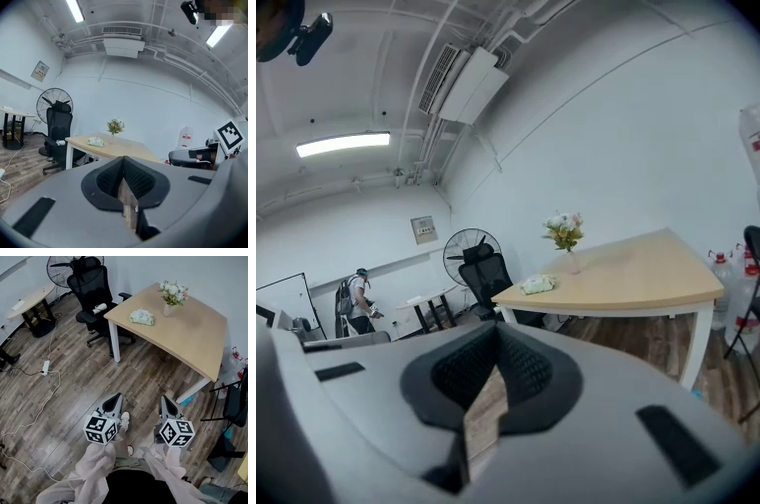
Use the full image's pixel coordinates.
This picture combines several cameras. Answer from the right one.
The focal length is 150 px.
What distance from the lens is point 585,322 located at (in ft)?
4.550

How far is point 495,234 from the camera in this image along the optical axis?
228.8 cm

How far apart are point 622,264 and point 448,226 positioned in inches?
124.12

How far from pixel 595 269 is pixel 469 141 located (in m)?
2.637

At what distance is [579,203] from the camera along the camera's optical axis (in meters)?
1.297

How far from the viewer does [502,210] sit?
6.680 feet

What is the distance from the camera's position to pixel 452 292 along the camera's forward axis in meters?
2.880

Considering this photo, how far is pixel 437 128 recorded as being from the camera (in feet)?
5.590

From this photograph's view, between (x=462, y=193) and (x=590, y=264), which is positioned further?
(x=462, y=193)

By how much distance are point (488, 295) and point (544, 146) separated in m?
1.646

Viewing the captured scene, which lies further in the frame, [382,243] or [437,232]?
[437,232]

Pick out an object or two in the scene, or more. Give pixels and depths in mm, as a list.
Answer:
- pack (536, 285): 712 mm

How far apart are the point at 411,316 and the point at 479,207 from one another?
2.370 metres

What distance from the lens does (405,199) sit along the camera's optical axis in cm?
257.0

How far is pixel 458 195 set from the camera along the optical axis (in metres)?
2.762

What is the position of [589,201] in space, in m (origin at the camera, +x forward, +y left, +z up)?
(1.227, -0.740, 0.458)

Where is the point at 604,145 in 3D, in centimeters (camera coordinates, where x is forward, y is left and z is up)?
(97.4, -81.3, 89.0)

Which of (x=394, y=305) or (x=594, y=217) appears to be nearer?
(x=594, y=217)
